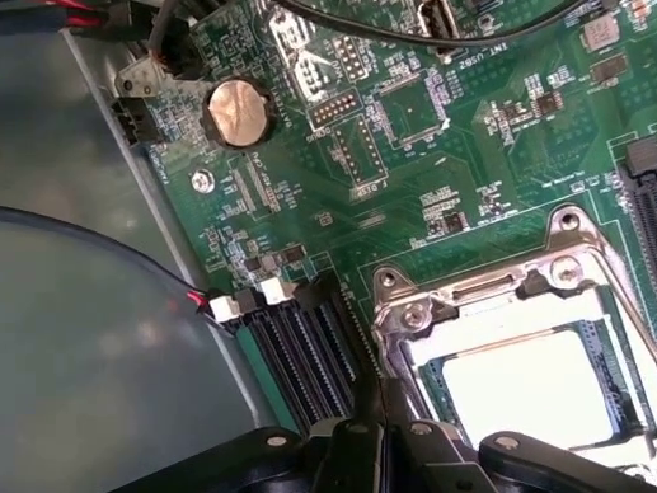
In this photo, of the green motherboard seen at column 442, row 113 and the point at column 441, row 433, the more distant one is the green motherboard seen at column 442, row 113.
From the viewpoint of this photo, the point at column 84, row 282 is 140 millimeters away.
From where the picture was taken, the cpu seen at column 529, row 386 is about 149 millimeters away.
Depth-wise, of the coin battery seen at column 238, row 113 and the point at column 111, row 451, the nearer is the point at column 111, row 451.
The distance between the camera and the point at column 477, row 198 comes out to 146 millimeters.
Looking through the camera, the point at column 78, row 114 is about 157 millimeters away.
